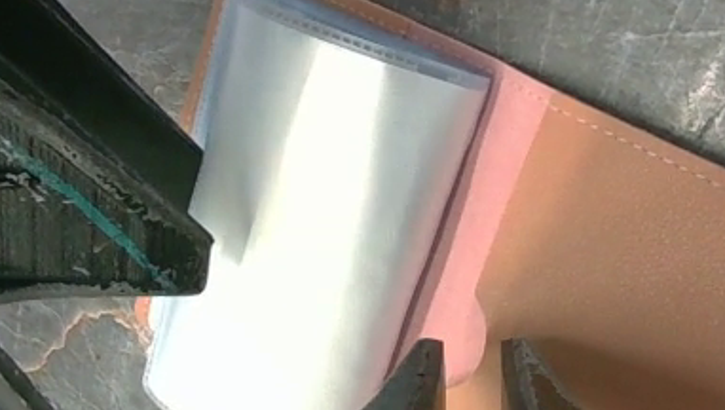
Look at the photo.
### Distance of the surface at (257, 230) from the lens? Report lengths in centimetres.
It's about 17.5 centimetres away.

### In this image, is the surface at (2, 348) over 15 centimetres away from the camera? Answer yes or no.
yes

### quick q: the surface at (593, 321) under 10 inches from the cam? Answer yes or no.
yes

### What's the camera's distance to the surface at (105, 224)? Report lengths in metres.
0.152 metres.

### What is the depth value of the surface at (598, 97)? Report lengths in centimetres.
Close to 14.9 centimetres.

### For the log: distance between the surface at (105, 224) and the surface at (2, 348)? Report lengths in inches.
7.1 inches or so.

